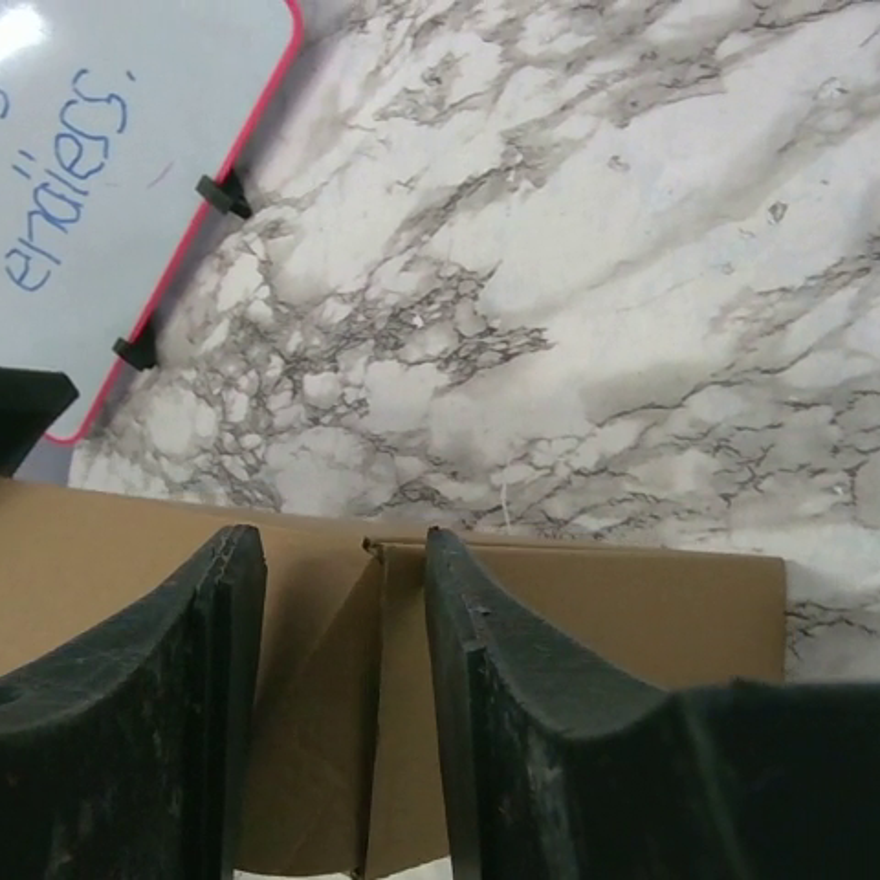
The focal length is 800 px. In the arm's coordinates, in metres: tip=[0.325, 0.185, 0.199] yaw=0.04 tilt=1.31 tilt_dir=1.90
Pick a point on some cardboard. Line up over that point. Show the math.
Cardboard: at (28, 558)
Going straight down, the gripper lands at: (343, 545)
Gap right in the picture ≈ -0.123 m
Gap up in the picture ≈ 0.012 m
Picture right, in the arm's axes = (cos(yaw), sin(yaw)) = (cos(0.04), sin(0.04)) = (0.999, 0.040)
Picture up, in the arm's axes = (-sin(yaw), cos(yaw)) = (-0.040, 0.999)
Move = gap right × picture right + gap up × picture up = -0.123 × (0.999, 0.040) + 0.012 × (-0.040, 0.999) = (-0.123, 0.007) m
Goal = tip + move = (0.325, 0.185) + (-0.123, 0.007) = (0.202, 0.192) m
Distance to move = √((-0.123)² + 0.007²) = 0.123 m
Already lined up (within 0.02 m)? 0.123 ≥ 0.02, so no
